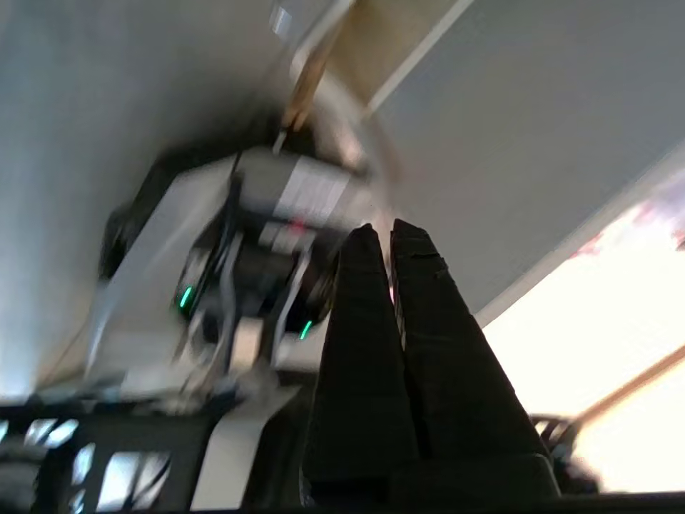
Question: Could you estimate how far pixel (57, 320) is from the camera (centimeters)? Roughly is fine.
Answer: 115

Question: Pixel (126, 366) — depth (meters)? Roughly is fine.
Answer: 0.95

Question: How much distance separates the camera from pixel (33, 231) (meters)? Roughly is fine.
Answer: 0.99

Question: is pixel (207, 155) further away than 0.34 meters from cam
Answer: Yes

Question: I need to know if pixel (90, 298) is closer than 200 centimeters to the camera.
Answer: Yes

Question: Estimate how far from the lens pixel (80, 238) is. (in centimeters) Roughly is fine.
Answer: 102

